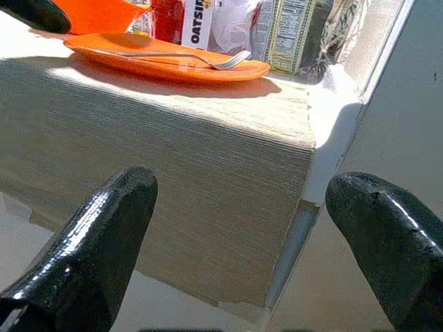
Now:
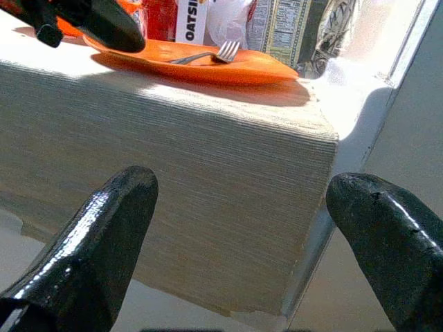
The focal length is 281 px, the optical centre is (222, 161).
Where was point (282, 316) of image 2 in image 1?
[266, 308]
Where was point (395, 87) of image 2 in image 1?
[365, 103]
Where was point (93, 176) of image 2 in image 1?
[96, 171]
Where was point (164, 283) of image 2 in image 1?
[159, 273]
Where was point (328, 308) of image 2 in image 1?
[307, 302]
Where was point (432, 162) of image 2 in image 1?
[399, 172]
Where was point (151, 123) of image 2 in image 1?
[149, 126]
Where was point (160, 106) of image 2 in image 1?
[156, 110]
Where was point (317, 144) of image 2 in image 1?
[295, 151]
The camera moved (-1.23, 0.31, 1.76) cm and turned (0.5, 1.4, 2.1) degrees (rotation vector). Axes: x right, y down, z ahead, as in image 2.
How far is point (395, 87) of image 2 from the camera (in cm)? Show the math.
In image 1: (365, 103)
Lens distortion: small
Corrected for the turn = (365, 103) rotated by (-0.5, -1.4, -2.1) degrees = (354, 101)
Shift in x = 354 − 395 = -41 px
Pixels from centre = 354 − 222 = 132 px
Depth = (focal length × move right − pixels from centre × move ahead) ÷ shift = (281 × (-1.23) − 132 × 1.76) ÷ (-41) = (-345.63 − 232.32) ÷ (-41) = -577.95 ÷ (-41) = 14.1 cm
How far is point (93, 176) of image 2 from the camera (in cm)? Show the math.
In image 1: (96, 171)
Lens distortion: small
Corrected for the turn = (96, 171) rotated by (-0.5, -1.4, -2.1) degrees = (88, 178)
Shift in x = 88 − 93 = -5 px, too small to triangulate
Depth by eye ≈ 22.3 cm
